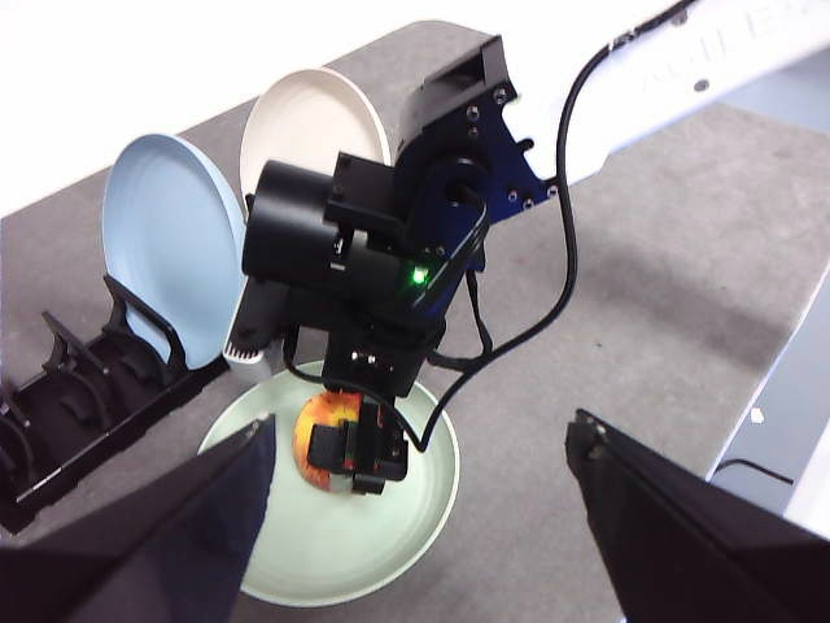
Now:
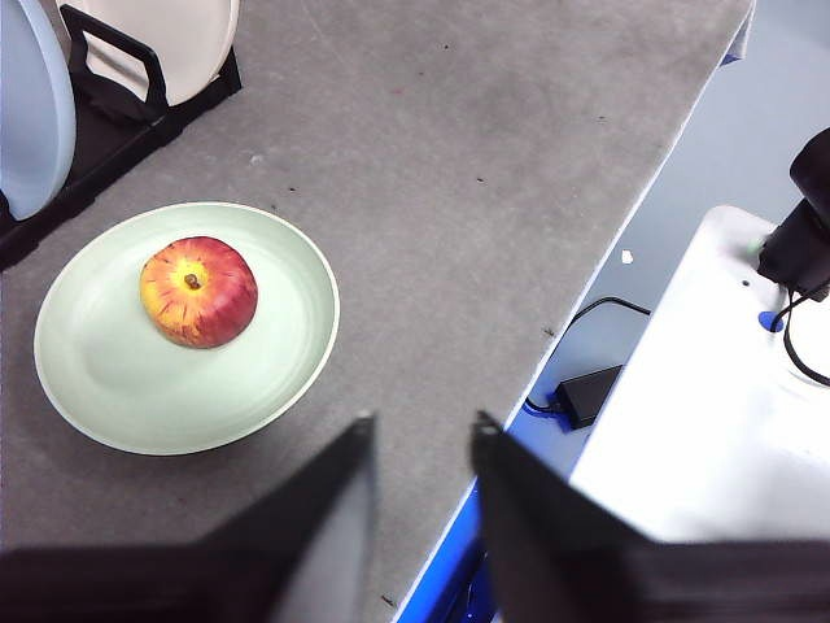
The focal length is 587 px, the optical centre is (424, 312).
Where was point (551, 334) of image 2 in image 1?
hidden
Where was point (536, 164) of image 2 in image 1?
[656, 331]
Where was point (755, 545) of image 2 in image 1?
on the gripper
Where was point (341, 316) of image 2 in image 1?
[461, 473]
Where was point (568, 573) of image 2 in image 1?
on the gripper
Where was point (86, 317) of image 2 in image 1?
hidden
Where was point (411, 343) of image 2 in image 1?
[528, 509]
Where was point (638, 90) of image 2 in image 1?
[761, 261]
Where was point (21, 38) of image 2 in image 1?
[217, 224]
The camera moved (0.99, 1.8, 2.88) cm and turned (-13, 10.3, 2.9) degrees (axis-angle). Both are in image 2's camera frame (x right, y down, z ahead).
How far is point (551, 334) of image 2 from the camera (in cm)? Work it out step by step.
In image 1: hidden, so can't triangulate
Estimated depth: about 44.7 cm
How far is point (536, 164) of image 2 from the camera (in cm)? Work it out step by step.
In image 1: (656, 331)
Lens distortion: small
Without the rotation = (656, 331) rotated by (13, -10.3, -2.9) degrees = (541, 190)
Parallax in y = 190 - 164 = 26 px
Pixels from centre = 190 - 312 = -122 px
Depth = (focal length * move down - pixels from centre * move ahead) / parallax = (587 * 1.8 - (-122) * 2.88) / 26 = (1056.6 - (-351.36)) / 26 = 1407.96 / 26 = 54.2 cm
